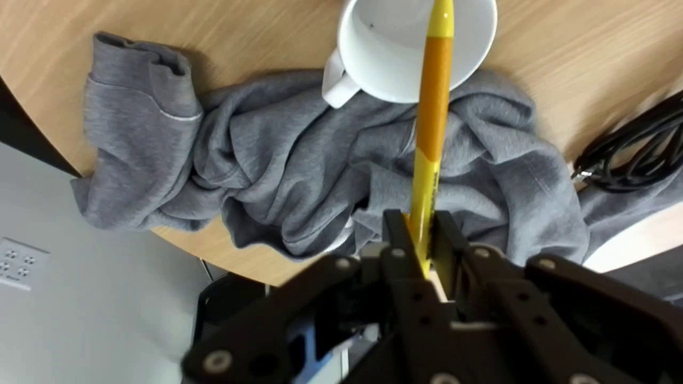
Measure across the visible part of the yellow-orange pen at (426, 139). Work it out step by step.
Real size ≈ 1.0 cm
Edge pixels: (415, 138), (443, 141)
Size in pixels = √((443 − 415)² + (141 − 138)²) = 28 px
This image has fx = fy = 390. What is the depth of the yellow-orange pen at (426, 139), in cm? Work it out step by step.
Distance from the camera = focal length × real size ÷ size in pixels = 390 × 1.0 ÷ 28 = 13.9 cm
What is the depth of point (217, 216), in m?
0.500
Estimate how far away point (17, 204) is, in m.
1.231
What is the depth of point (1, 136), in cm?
124.0
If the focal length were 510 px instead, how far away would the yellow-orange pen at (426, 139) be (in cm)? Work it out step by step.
Distance from the camera = focal length × real size ÷ size in pixels = 510 × 1.0 ÷ 28 = 18.2 cm
